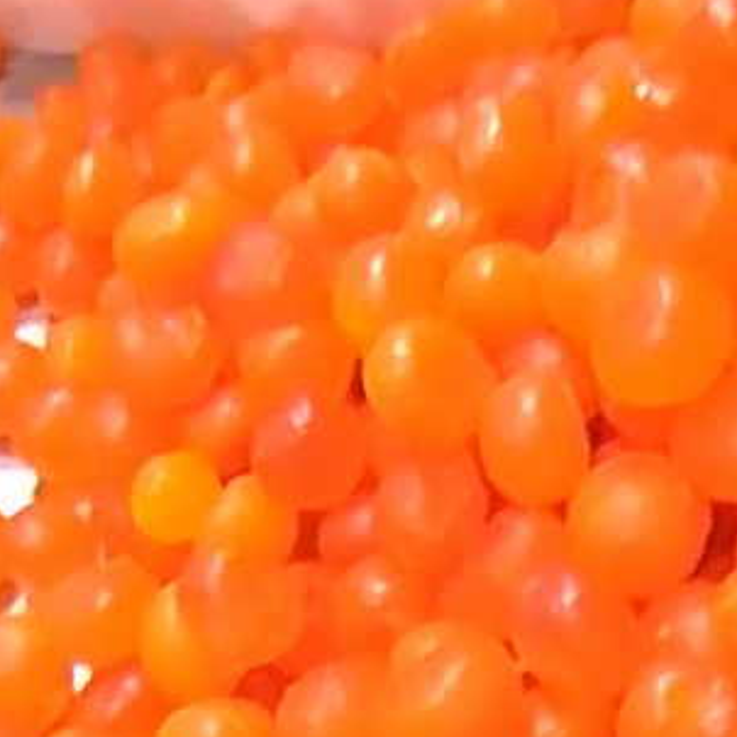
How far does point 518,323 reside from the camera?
0.408 metres

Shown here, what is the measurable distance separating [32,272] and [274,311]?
0.470 ft

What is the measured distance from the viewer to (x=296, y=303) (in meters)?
0.426

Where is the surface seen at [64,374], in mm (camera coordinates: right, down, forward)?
(-92, 2, 476)

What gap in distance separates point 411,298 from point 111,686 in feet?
0.427

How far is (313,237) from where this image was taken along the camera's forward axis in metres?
0.443

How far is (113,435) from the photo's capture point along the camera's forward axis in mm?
446

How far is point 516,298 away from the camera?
0.404 m

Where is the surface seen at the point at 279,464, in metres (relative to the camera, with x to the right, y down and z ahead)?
(-0.024, 0.026, 0.421)

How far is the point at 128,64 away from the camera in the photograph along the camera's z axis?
602 millimetres

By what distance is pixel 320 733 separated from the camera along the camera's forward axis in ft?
1.246

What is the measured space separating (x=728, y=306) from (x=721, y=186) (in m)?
0.026

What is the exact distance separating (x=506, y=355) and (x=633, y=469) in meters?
0.058

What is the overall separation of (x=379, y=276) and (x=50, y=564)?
125mm

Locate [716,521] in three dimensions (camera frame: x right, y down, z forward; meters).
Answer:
(0.078, 0.034, 0.368)

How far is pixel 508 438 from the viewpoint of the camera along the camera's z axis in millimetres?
376

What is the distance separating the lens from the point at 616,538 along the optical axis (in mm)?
362

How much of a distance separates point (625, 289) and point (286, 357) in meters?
0.099

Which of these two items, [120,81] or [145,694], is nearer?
[145,694]

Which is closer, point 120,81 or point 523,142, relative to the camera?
point 523,142
